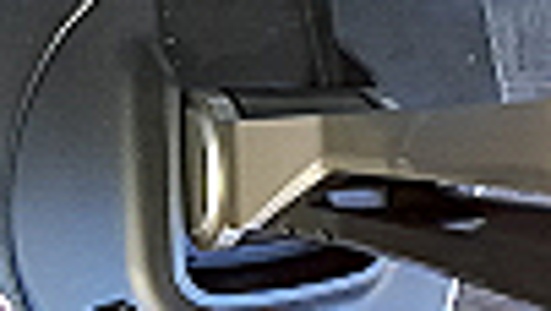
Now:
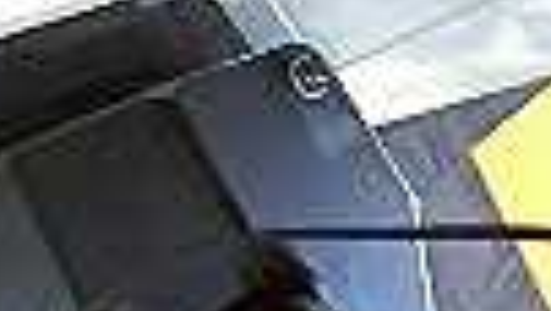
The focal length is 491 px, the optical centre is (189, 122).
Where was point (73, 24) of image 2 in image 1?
out of view
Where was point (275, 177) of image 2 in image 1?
[376, 4]
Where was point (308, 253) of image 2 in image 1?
[380, 82]
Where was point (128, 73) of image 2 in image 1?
out of view
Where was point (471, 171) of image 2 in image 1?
out of view
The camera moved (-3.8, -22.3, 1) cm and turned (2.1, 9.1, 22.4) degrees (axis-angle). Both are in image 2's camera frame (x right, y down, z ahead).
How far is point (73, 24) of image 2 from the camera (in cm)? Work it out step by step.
In image 1: out of view, so can't triangulate
Estimated depth ≈ 80.0 cm
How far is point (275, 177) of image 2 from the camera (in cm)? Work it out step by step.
In image 1: (376, 4)
Lens distortion: small
Without the rotation = (376, 4) rotated by (-2.1, -9.1, -22.4) degrees = (240, -18)
Shift in y = -18 - 177 = -195 px
Pixels from centre = -18 - 122 = -140 px
Depth = (focal length × move down - pixels from centre × move ahead) / shift = (491 × (-22.3) - (-140) × 1) / (-195) = (-10949.3 - (-140)) / (-195) = -10809.3 / (-195) = 55.4 cm
